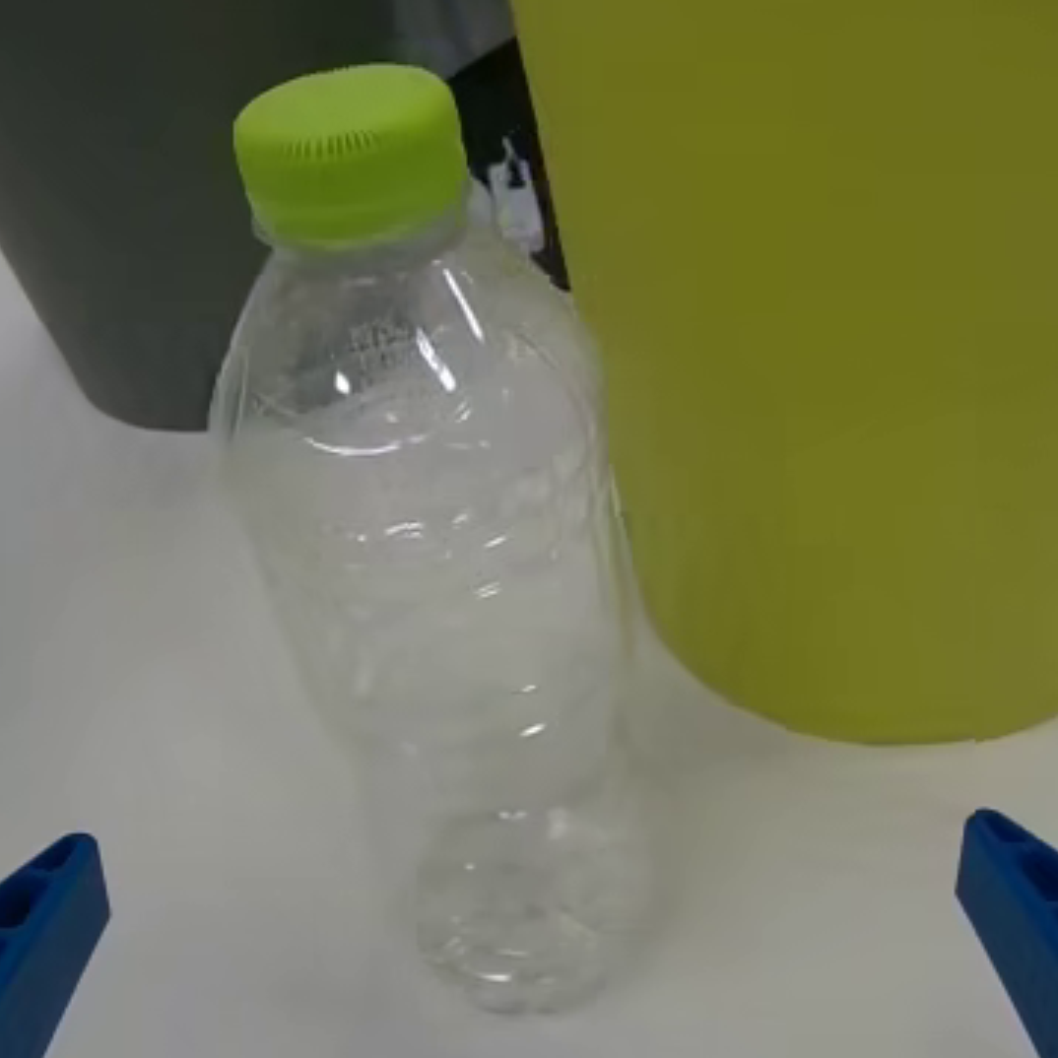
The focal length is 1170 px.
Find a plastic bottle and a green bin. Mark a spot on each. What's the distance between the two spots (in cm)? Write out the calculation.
Plastic bottle: at (450, 571), depth ~ 17.6 cm
Green bin: at (902, 243), depth ~ 20.4 cm
Offset in the image plane ~ 9.6 cm
Depth offset = 20.4 - 17.6 = 2.8 cm
Total distance = sqrt(offset in the image plane**2 + depth offset**2) = sqrt(9.6**2 + 2.8**2) = 10.0 cm
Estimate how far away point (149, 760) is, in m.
0.34
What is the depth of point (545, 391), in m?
0.17
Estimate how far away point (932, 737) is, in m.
0.31
